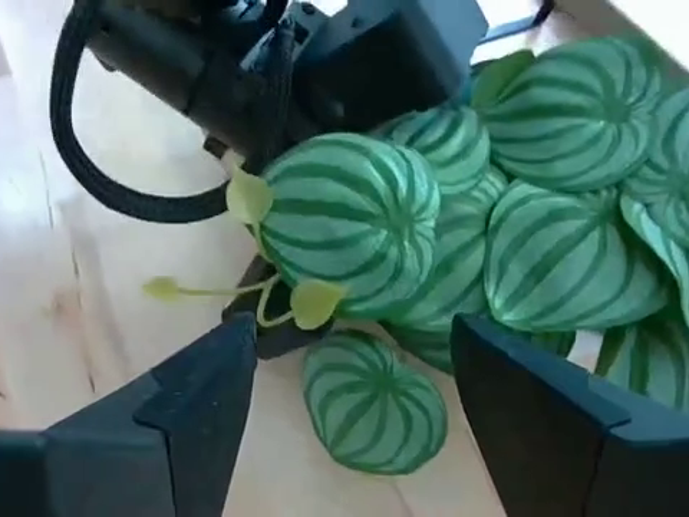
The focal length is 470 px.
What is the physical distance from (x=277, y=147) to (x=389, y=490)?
0.520 ft

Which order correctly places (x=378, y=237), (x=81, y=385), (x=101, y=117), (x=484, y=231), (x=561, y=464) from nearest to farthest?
(x=561, y=464)
(x=378, y=237)
(x=484, y=231)
(x=81, y=385)
(x=101, y=117)

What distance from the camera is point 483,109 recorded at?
0.175 meters

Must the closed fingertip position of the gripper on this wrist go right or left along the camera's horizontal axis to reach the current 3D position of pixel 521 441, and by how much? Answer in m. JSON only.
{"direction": "right", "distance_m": 0.024}

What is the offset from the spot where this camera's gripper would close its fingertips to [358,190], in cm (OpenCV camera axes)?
(-0.1, -3.9, 3.0)

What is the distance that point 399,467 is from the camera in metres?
0.171

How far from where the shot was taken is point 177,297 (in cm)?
23.5

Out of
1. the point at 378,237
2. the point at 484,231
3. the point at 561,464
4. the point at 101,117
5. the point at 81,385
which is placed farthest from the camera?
the point at 101,117

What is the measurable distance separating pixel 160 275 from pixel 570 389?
21.4 centimetres

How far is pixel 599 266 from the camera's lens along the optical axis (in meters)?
0.158

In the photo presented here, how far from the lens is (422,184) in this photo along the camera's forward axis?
14.6 centimetres

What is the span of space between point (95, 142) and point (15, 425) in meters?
0.161

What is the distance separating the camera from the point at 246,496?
0.200 meters

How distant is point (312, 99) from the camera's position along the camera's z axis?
0.560 ft

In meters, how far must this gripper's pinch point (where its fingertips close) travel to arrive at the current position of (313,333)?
0.052

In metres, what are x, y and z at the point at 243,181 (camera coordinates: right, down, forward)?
(-0.032, -0.024, 0.146)

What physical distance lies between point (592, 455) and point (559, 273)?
10.6 cm

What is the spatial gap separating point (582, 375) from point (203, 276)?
7.96 inches

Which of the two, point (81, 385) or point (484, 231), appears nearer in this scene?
point (484, 231)

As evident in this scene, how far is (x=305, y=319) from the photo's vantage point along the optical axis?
14.2 centimetres

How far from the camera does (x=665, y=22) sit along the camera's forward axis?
1.342ft

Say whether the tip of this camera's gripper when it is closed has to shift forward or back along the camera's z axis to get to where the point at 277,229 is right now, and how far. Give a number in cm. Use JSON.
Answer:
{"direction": "forward", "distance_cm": 3.5}

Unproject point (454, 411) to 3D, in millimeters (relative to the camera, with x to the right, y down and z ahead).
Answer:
(54, 76, 233)

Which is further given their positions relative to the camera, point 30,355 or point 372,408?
point 30,355

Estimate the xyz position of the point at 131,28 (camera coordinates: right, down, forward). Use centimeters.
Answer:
(-7.6, -8.3, 16.2)

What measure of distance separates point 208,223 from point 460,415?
167 millimetres

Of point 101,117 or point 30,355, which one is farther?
point 101,117
